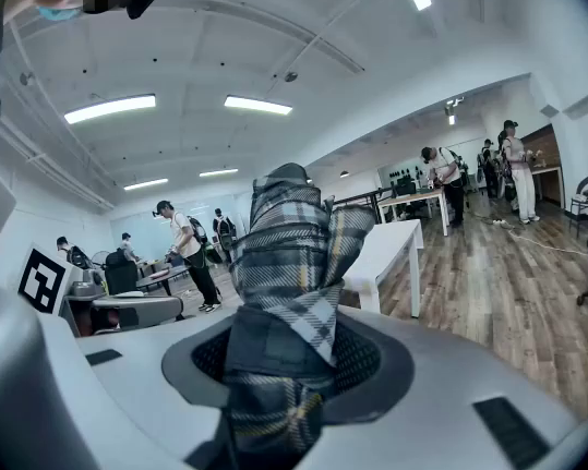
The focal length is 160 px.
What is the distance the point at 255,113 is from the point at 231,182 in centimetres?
292.5

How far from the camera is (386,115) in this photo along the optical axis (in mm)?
2439

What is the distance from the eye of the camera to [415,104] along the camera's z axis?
1993mm

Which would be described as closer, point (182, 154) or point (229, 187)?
point (182, 154)

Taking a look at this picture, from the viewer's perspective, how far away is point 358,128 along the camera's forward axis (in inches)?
116.42

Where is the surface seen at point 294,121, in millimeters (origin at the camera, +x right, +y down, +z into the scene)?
(27, -3253, 4122)

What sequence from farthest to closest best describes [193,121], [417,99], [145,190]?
[145,190]
[193,121]
[417,99]

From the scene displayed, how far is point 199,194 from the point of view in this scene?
17.205 ft

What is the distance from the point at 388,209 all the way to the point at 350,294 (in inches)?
127.80

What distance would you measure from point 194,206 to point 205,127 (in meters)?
2.78

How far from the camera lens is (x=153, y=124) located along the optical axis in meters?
2.59

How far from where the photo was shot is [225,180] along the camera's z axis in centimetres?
570.9

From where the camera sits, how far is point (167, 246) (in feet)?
15.28

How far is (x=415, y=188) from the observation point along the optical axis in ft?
10.81

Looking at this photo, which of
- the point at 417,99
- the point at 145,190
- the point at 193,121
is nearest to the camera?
the point at 417,99

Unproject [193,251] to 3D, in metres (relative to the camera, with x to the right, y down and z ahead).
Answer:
(-1.491, 0.262, 2.221)

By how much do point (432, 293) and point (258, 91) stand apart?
445.7 cm

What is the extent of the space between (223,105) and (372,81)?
3.25 meters

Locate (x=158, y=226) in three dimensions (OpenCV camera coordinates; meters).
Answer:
(-4.494, -0.228, 4.524)

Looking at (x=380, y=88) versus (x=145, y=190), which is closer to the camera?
(x=380, y=88)

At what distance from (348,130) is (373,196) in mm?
1567

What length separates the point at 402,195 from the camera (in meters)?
3.51

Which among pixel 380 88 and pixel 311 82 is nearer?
pixel 380 88
